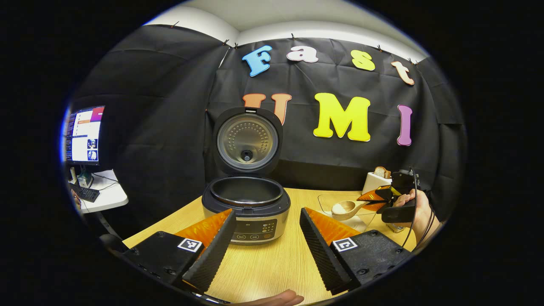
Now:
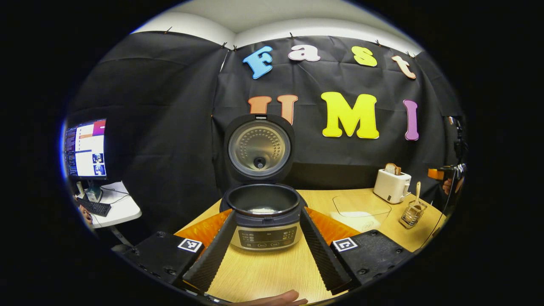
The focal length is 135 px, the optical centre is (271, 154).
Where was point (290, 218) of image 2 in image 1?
[271, 210]
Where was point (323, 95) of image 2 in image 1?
[316, 95]
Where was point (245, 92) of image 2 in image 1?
[241, 89]
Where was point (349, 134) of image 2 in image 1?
[340, 135]
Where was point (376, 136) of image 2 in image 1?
[367, 139]
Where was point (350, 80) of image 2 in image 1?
[345, 83]
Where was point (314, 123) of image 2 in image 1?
[306, 123]
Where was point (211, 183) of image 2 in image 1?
[200, 177]
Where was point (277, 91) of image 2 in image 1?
[272, 89]
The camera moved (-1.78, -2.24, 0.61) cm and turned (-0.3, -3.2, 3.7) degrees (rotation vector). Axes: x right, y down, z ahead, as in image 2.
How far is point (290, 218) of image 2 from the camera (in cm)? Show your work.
Match in image 1: (271, 210)
Lens distortion: too large to triangulate
Depth by eye ≈ 24.2 cm
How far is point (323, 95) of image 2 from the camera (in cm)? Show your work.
Match in image 1: (316, 95)
Lens distortion: too large to triangulate
Depth by eye ≈ 63.3 cm
